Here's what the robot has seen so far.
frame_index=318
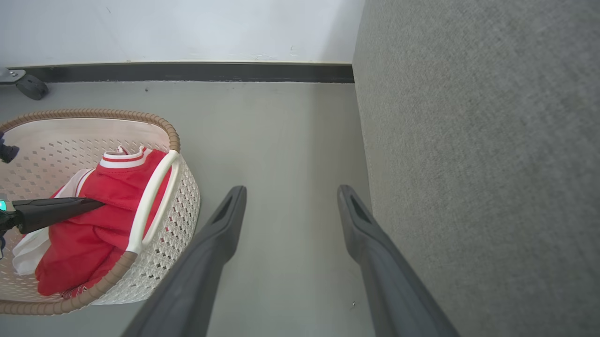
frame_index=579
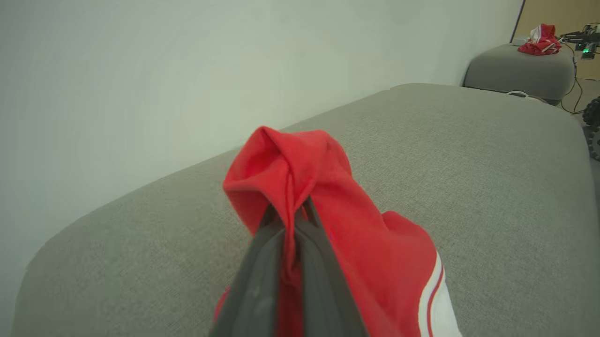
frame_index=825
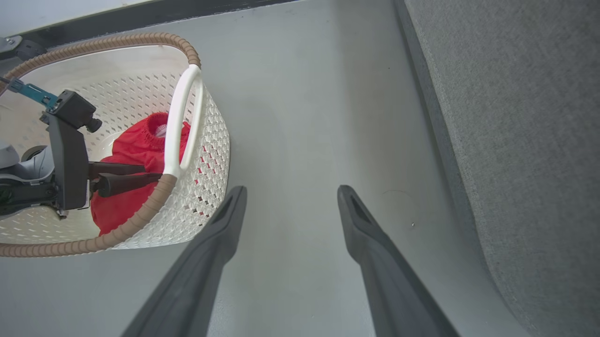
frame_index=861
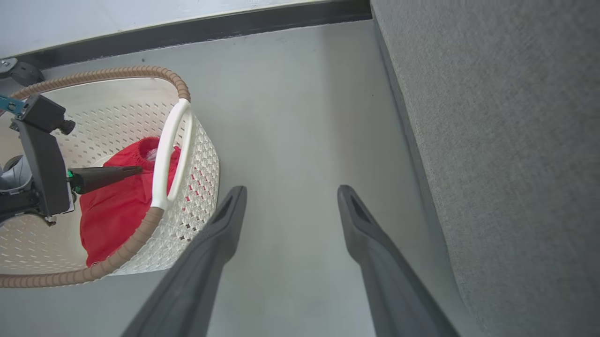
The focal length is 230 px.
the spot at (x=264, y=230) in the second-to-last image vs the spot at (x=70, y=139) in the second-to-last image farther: the spot at (x=264, y=230) in the second-to-last image
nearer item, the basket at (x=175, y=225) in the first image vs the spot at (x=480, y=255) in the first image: the spot at (x=480, y=255) in the first image
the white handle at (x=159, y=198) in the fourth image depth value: 0.18 metres
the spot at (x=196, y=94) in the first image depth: 0.53 metres
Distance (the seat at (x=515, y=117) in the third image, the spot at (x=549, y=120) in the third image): 0.02 metres
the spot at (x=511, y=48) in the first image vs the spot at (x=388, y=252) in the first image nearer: the spot at (x=388, y=252) in the first image
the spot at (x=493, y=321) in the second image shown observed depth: 0.13 metres
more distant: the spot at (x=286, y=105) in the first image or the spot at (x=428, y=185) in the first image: the spot at (x=286, y=105) in the first image
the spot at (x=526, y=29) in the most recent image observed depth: 0.10 metres
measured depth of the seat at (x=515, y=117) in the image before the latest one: 0.13 metres
